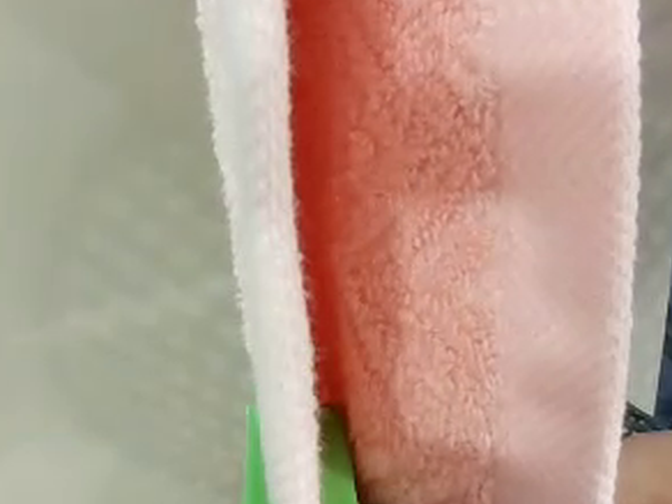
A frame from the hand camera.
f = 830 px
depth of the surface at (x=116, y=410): 51.1 centimetres
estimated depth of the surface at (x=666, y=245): 55.1 centimetres
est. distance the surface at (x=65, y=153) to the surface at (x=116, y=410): 16.8 centimetres
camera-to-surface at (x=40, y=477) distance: 51.5 centimetres
